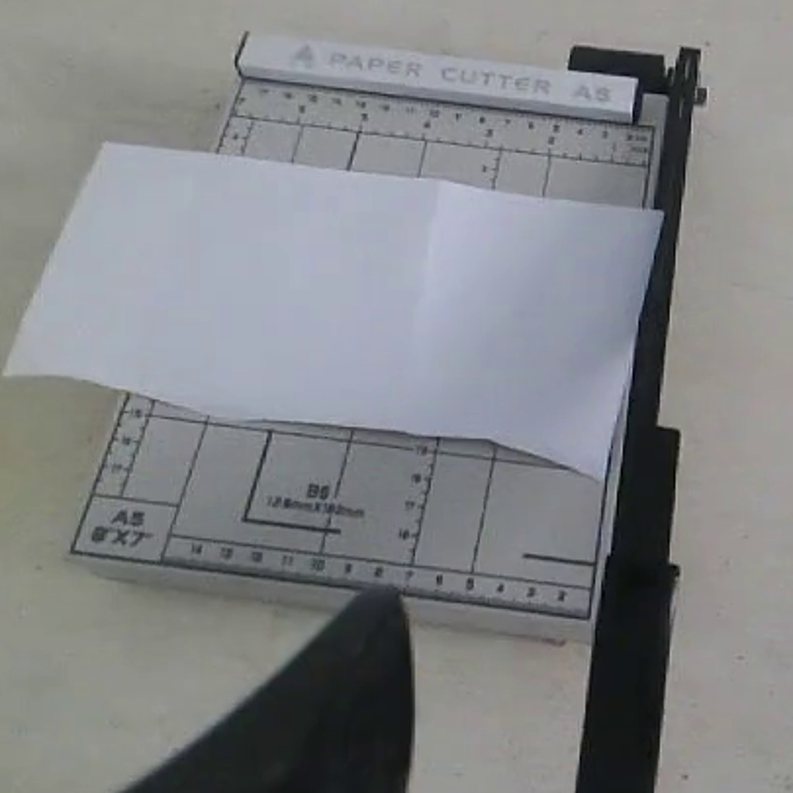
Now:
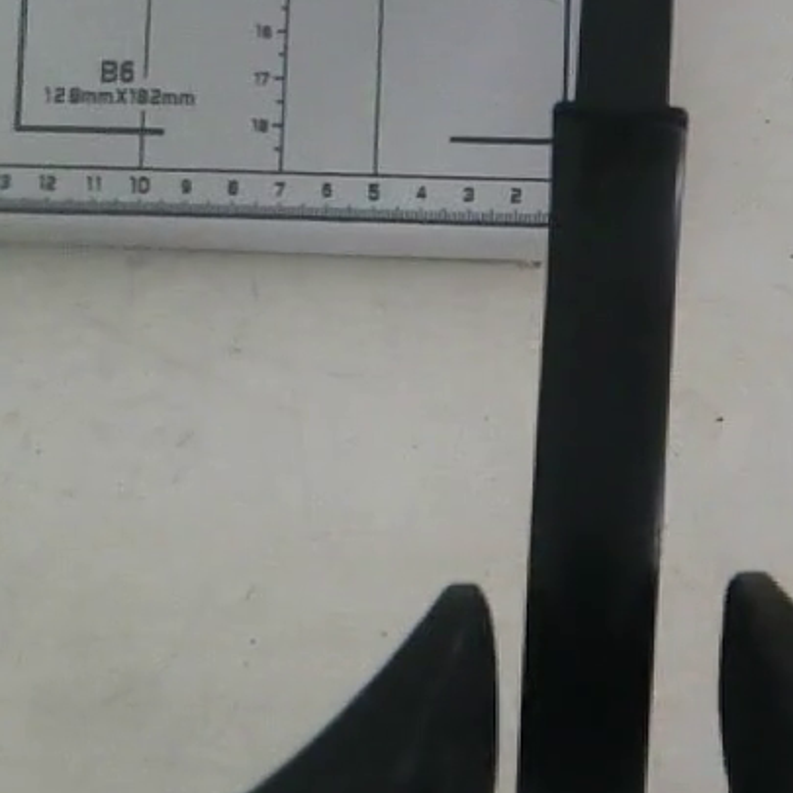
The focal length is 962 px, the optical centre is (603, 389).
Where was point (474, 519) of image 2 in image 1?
out of view
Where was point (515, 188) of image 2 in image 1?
[562, 591]
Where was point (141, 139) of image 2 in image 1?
[324, 535]
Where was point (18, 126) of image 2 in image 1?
[245, 518]
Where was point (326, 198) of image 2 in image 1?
[438, 585]
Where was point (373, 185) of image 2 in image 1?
[469, 579]
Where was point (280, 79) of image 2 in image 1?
[421, 507]
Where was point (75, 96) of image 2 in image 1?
[287, 504]
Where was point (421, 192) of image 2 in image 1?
[501, 587]
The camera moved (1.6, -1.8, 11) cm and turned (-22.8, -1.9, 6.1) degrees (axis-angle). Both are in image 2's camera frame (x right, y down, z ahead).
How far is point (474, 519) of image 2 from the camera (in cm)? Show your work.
In image 1: out of view, so can't triangulate
Depth by eye ≈ 23.9 cm
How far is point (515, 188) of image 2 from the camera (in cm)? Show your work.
In image 1: (562, 591)
Lens distortion: small
Without the rotation = (562, 591) rotated by (22.8, 1.9, -6.1) degrees = (595, 205)
Parallax in x = 595 - 515 = 80 px
Pixels from centre = 595 - 603 = -8 px
Depth = (focal length * move right - pixels from centre * move ahead) / parallax = (962 * 1.6 - (-8) * 11) / 80 = (1539.2 - (-88)) / 80 = 1627.2 / 80 = 20.3 cm
